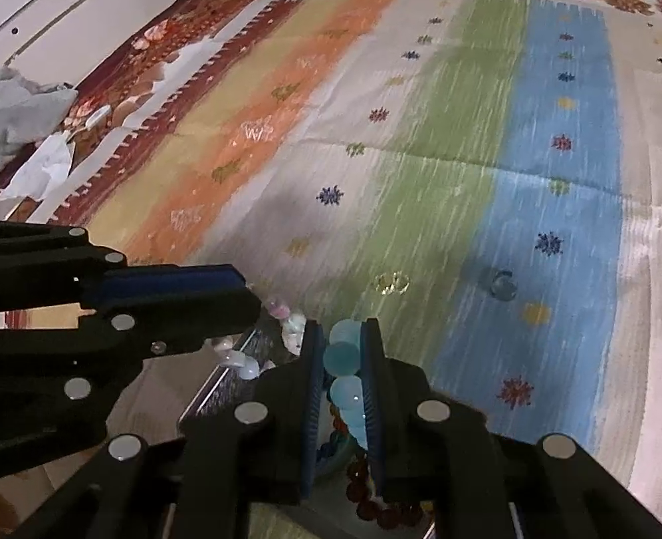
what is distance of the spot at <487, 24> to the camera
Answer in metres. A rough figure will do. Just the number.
0.46
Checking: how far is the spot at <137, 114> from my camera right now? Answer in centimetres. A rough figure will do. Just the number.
54
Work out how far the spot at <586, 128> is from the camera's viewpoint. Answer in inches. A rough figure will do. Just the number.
13
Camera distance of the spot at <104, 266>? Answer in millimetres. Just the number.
131
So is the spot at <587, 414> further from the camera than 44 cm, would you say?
No
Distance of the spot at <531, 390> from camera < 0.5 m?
Yes
